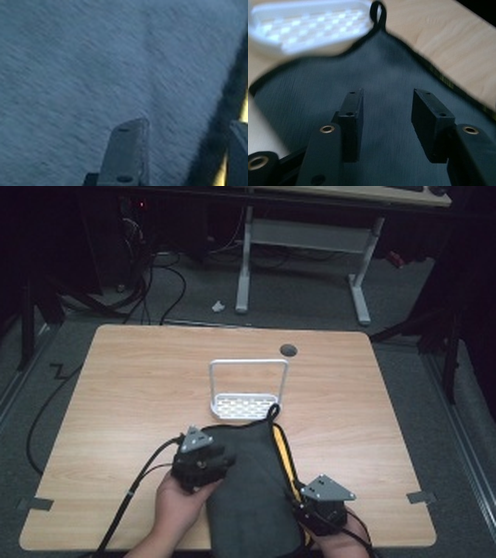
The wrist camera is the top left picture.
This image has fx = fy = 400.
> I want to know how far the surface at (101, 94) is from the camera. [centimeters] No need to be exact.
15 cm.
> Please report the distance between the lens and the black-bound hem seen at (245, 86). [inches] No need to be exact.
6 in.
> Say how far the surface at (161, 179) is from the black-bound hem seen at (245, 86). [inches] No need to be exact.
2 in.
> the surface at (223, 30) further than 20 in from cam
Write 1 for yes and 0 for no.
0
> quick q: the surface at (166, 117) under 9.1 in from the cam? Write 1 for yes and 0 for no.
1
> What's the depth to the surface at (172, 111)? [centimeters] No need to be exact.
14 cm.
